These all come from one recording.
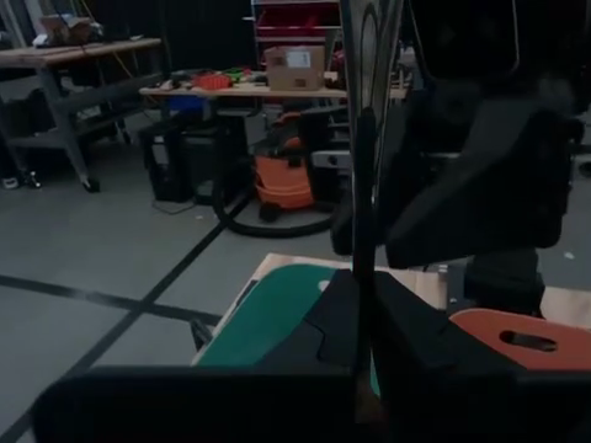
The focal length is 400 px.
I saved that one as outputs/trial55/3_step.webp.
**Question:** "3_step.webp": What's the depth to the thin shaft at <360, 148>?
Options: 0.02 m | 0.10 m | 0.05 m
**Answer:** 0.10 m

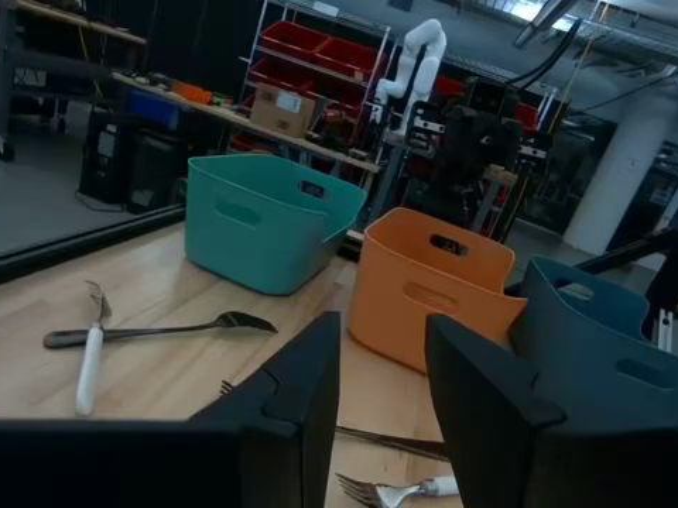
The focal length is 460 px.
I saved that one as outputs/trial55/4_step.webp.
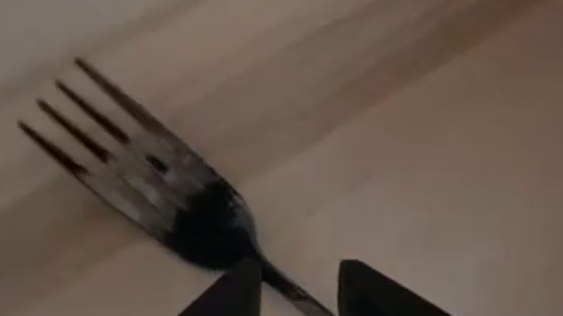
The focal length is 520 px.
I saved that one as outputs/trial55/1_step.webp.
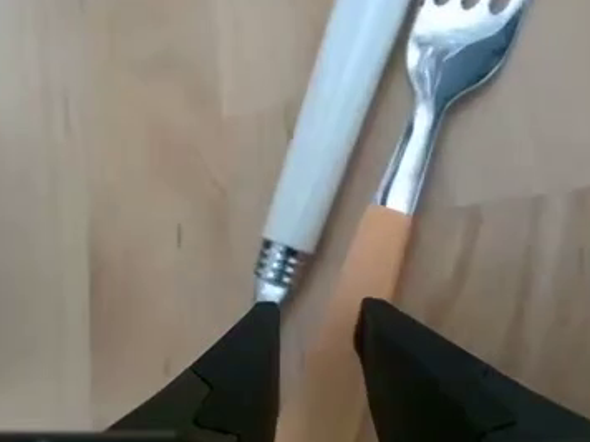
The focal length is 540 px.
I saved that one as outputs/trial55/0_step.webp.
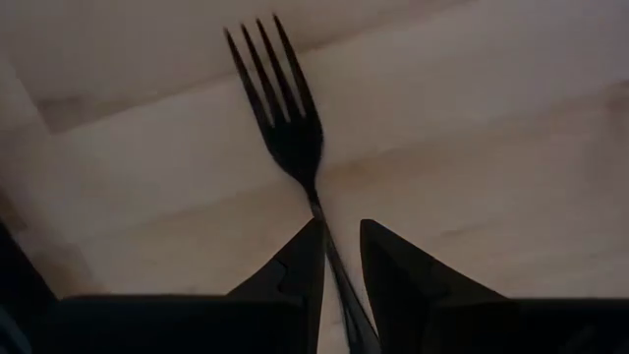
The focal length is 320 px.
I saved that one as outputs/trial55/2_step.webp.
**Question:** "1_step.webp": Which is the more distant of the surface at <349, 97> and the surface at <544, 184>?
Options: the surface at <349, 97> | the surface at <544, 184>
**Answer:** the surface at <544, 184>

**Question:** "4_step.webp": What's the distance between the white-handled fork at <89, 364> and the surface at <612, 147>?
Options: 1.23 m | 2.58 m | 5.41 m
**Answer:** 5.41 m

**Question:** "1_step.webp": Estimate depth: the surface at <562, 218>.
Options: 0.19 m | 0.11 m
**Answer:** 0.19 m

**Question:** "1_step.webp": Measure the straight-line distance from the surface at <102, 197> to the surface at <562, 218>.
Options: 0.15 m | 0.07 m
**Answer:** 0.15 m

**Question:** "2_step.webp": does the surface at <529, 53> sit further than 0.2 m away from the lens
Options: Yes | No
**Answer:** No

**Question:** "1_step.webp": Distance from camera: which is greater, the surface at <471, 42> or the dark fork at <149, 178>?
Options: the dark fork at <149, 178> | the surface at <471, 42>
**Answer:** the surface at <471, 42>

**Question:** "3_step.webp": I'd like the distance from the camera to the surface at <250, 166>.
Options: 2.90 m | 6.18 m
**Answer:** 2.90 m

